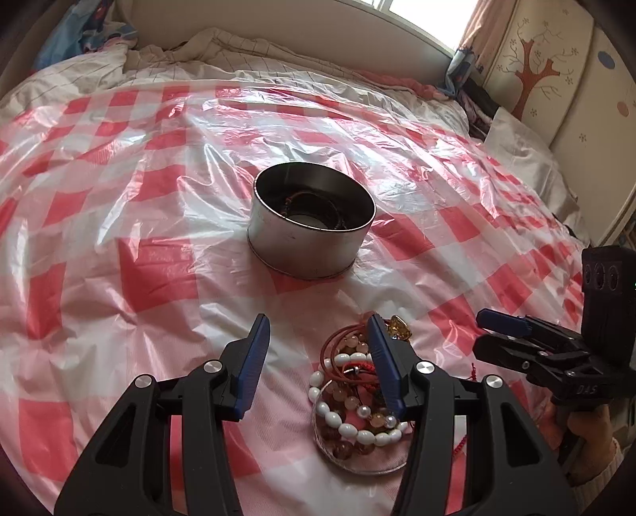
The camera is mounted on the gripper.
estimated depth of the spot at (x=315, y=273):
18 centimeters
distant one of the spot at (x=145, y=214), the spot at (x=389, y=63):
the spot at (x=389, y=63)
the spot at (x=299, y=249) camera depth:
16 centimeters
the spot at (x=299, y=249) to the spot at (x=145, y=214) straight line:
13 centimeters
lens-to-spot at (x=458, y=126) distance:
85 centimeters
